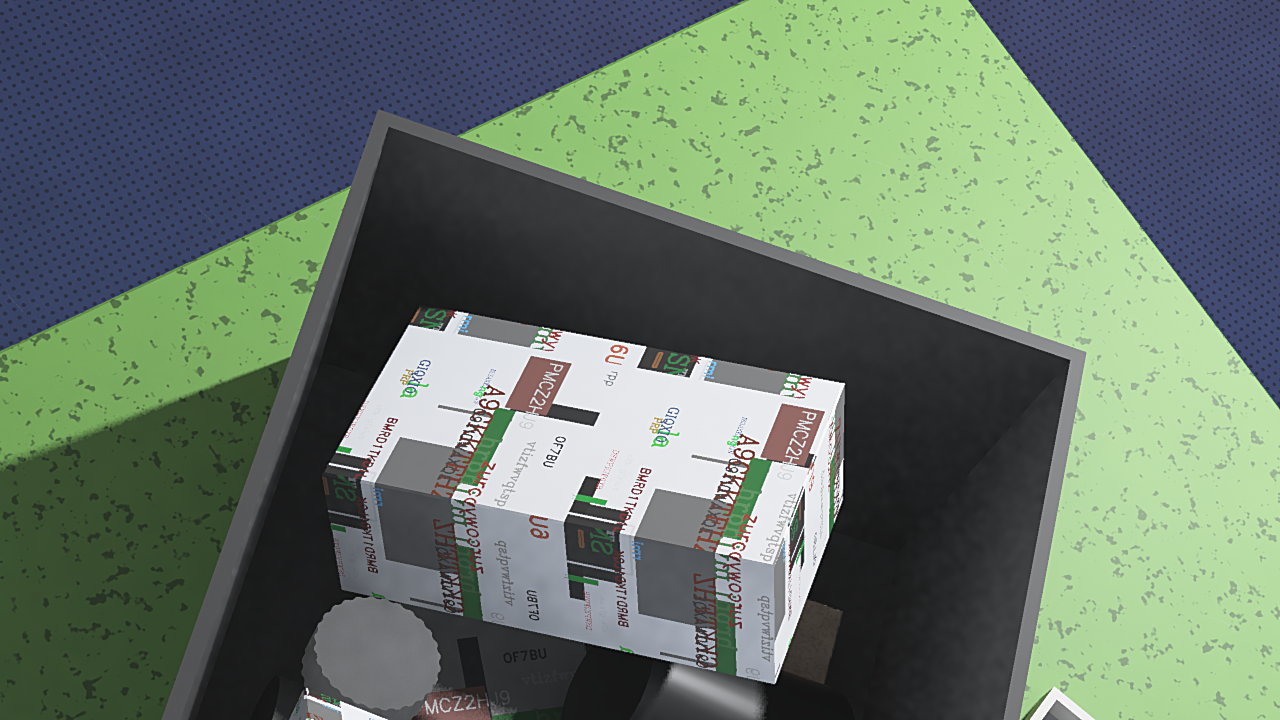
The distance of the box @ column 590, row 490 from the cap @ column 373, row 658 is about 11.3 cm.
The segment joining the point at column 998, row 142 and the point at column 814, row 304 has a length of 33.4 cm.
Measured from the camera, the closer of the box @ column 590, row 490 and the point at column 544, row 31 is the box @ column 590, row 490.
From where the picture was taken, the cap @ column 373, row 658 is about 99.2 cm away.
